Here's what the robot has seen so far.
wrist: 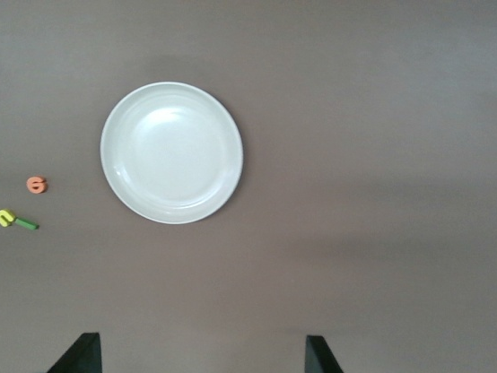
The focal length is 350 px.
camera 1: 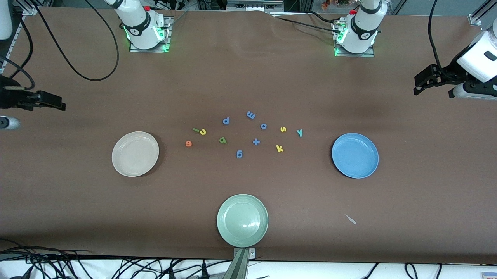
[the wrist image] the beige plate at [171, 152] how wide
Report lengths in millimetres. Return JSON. {"answer_mm": 201}
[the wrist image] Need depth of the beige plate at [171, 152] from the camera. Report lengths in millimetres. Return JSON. {"answer_mm": 505}
